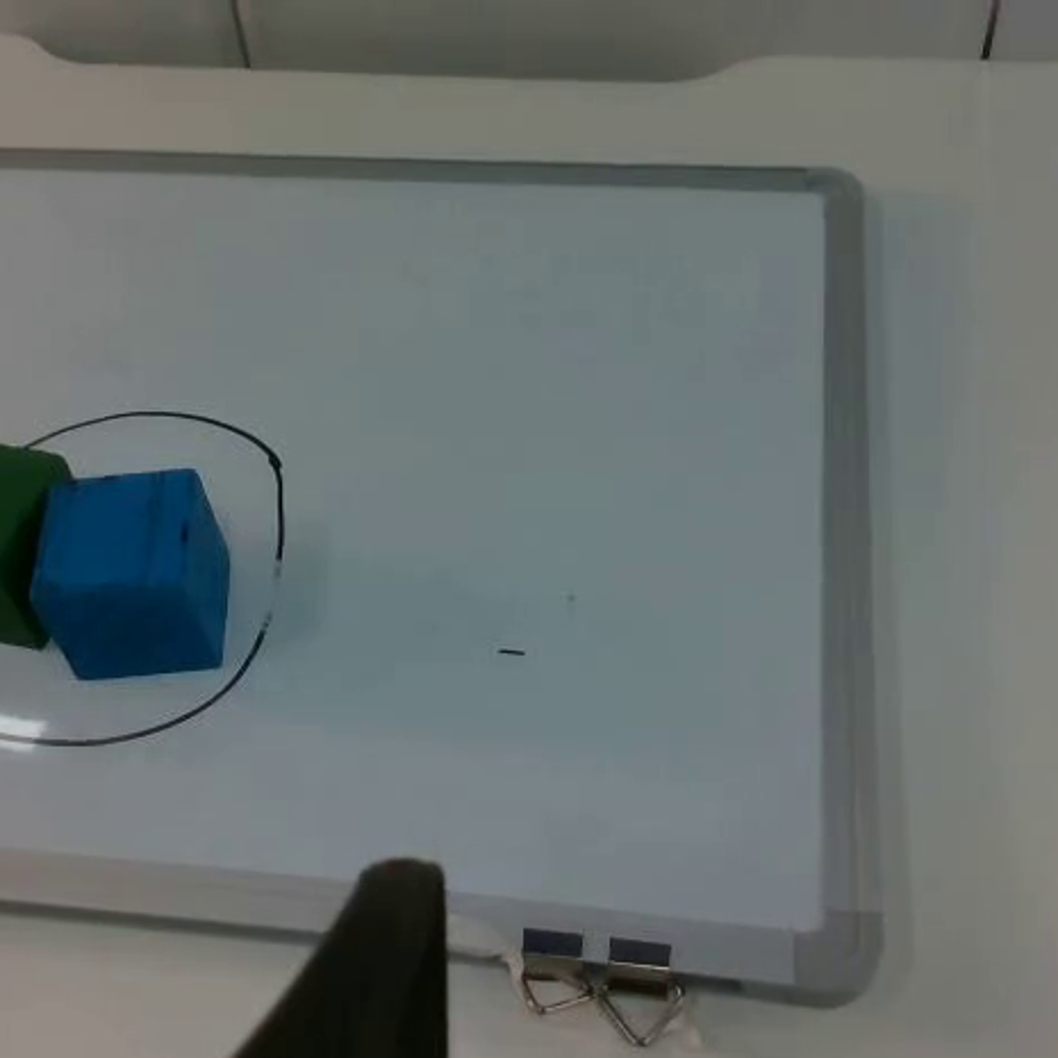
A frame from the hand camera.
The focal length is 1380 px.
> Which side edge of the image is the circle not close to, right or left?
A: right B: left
A
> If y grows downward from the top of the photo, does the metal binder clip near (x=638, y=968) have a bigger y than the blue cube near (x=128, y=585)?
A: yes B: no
A
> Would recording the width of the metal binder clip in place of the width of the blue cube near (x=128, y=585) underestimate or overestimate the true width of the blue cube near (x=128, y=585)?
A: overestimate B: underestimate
B
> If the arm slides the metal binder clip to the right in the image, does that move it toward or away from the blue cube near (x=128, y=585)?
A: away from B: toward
A
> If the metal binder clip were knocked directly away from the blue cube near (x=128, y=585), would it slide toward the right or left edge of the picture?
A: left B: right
B
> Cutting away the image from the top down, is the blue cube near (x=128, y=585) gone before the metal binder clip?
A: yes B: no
A
